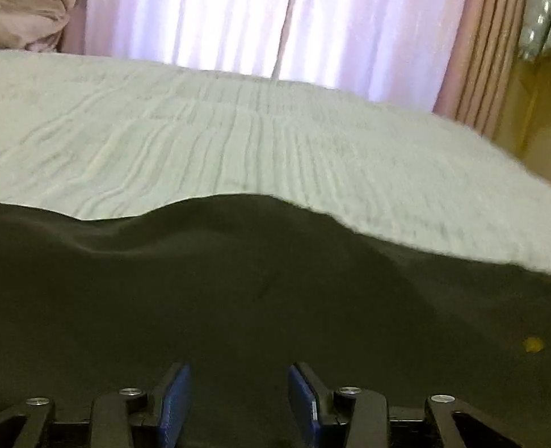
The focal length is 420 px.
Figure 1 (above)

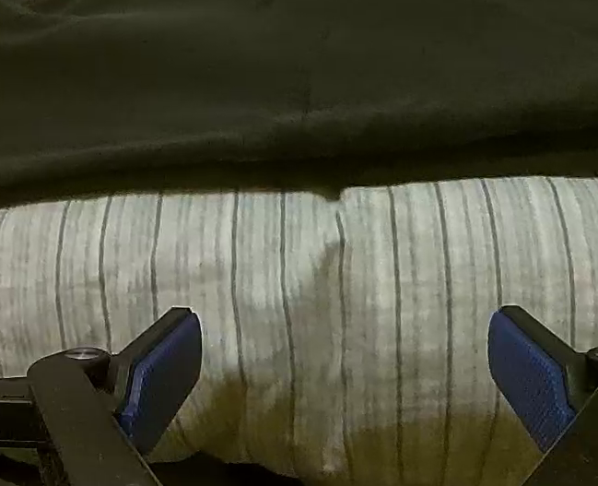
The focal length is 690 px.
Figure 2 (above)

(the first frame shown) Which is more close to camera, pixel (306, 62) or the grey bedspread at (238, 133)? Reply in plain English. The grey bedspread at (238, 133), it seems.
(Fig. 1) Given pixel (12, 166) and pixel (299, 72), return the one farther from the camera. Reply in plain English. Pixel (299, 72) sits farther back.
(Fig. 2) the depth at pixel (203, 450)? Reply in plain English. About 0.29 metres from the camera.
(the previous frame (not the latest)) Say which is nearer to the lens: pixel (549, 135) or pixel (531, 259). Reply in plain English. Pixel (531, 259) is nearer.
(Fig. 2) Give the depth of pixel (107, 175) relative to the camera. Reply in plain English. Its depth is about 0.30 metres.
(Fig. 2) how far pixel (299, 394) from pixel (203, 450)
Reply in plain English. ~0.05 metres
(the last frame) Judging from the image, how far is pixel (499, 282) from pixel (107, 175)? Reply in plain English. It comes to 0.17 metres.
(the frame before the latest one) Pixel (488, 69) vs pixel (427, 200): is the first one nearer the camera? no
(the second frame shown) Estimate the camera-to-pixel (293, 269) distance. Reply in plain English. The camera is 0.27 metres from pixel (293, 269).
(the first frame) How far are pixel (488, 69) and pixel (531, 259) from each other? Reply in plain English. ~1.75 metres
